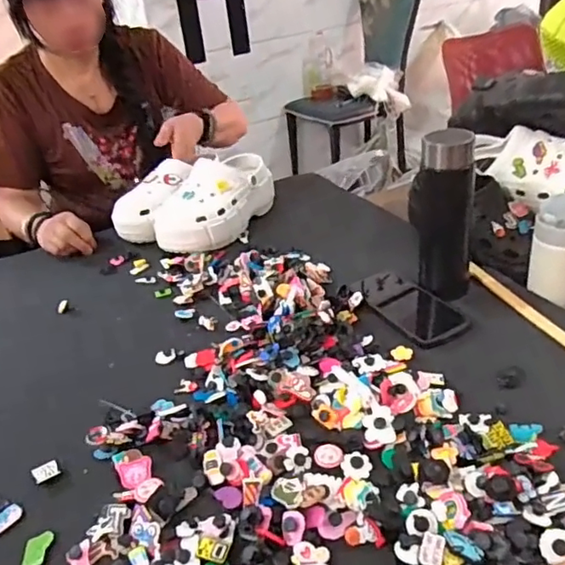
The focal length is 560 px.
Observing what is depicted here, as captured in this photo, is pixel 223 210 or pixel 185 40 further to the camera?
pixel 185 40

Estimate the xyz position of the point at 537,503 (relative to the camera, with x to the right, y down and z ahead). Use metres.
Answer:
(0.204, 0.177, 0.450)

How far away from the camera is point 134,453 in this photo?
544 mm

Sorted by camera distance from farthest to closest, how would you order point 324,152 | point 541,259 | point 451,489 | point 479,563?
point 324,152 > point 541,259 > point 451,489 > point 479,563

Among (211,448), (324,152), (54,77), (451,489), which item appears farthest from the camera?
(324,152)

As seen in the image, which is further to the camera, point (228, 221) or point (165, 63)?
point (165, 63)

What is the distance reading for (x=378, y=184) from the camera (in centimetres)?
168.7

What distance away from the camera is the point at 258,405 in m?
0.565

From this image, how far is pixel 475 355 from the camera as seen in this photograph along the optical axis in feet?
2.113

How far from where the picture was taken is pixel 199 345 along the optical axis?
27.96 inches

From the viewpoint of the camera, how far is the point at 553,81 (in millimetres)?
771

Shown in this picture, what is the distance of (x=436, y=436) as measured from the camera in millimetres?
496

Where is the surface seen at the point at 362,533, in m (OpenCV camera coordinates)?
(0.064, 0.199, 0.447)

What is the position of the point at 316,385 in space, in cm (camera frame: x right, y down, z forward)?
(3.6, 10.8, 59.4)

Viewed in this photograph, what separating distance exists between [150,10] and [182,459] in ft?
7.989

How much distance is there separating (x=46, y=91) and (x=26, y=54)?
74mm

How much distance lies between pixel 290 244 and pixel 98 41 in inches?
21.75

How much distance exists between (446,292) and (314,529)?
15.42 inches

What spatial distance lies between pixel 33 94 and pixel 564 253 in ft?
3.244

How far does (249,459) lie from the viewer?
1.696 ft

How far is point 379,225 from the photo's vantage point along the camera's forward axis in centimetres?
93.9

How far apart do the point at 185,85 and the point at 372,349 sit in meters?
0.779

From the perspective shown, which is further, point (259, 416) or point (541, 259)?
point (541, 259)
